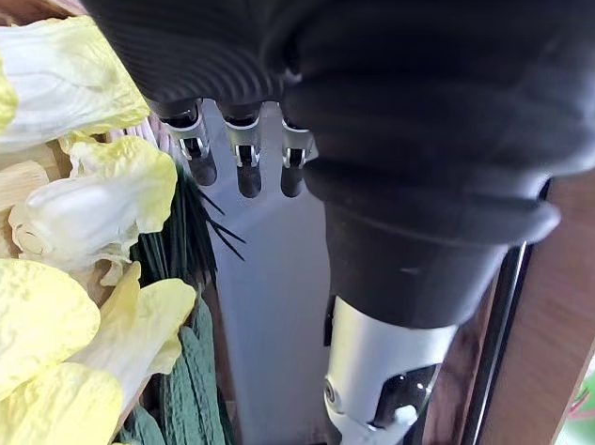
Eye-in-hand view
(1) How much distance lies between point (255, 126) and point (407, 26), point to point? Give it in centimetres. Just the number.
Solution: 12.3
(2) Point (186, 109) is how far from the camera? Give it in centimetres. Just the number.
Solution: 11.4
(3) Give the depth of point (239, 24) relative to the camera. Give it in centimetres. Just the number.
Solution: 6.1
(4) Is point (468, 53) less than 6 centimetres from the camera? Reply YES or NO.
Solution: YES
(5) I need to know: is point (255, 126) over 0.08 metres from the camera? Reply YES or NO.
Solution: YES
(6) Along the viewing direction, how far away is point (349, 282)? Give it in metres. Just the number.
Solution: 0.069
